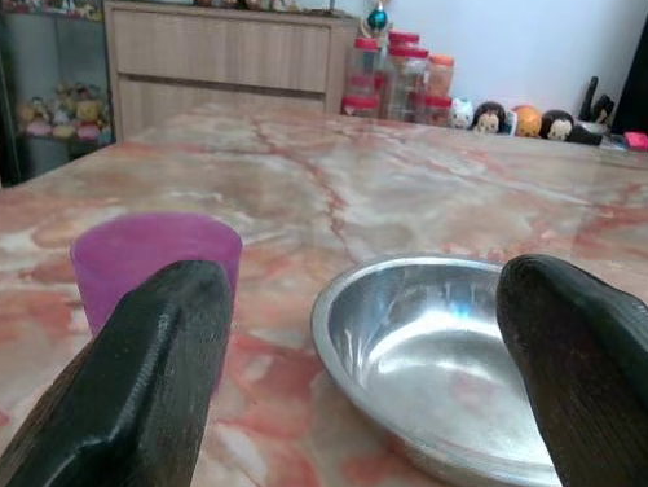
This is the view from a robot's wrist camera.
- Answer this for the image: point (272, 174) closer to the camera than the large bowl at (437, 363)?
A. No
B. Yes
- A
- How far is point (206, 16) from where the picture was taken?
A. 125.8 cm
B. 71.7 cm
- A
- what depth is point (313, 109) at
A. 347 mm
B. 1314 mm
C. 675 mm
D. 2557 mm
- B
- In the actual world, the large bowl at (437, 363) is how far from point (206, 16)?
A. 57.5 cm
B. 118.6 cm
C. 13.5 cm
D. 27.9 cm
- B
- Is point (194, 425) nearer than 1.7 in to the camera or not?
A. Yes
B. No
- B
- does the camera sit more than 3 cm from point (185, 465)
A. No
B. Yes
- B
